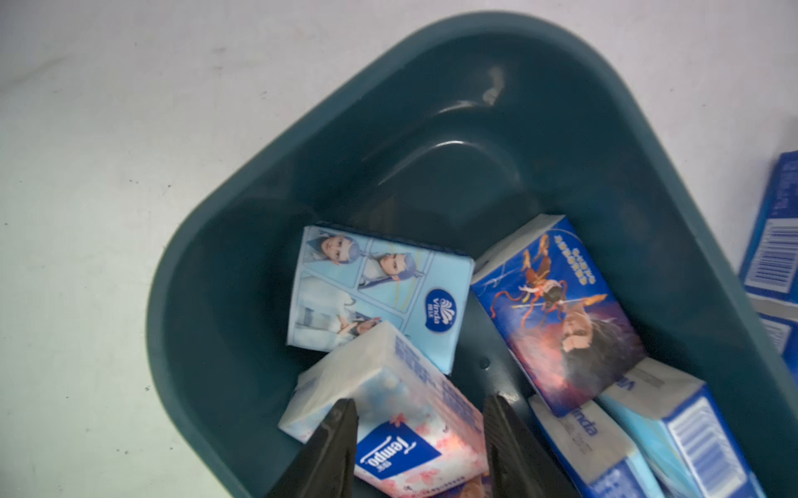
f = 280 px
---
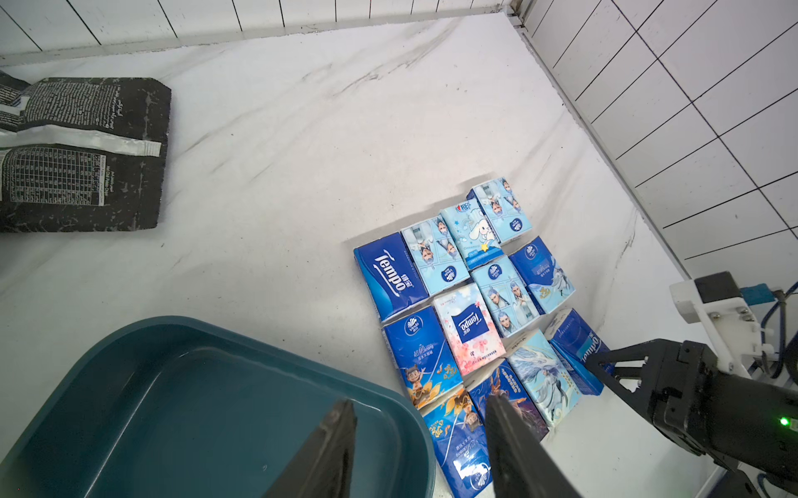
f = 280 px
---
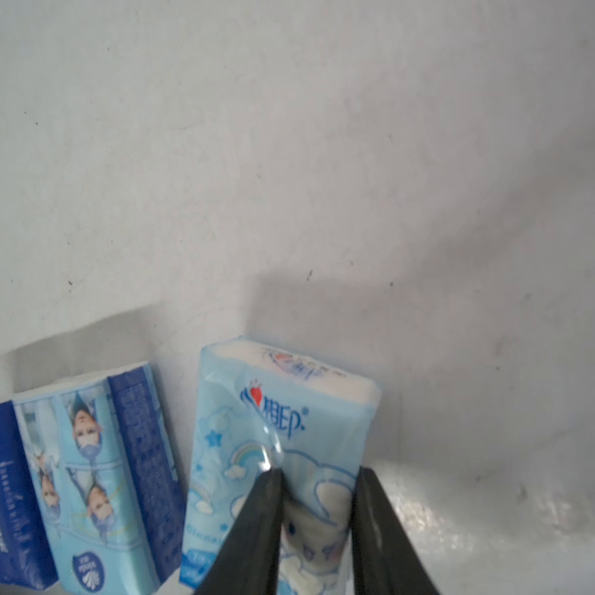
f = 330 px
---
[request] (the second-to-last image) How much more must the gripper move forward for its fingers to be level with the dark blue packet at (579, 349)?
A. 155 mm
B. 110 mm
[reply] A
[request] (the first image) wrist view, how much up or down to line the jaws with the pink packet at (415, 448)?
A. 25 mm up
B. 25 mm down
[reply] B
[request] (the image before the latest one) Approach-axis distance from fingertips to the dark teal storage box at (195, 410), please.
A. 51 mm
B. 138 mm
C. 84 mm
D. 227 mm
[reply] C
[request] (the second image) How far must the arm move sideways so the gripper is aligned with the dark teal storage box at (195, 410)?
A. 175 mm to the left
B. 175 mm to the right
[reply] A
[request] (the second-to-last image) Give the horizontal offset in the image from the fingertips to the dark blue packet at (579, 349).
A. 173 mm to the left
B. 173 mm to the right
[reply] B
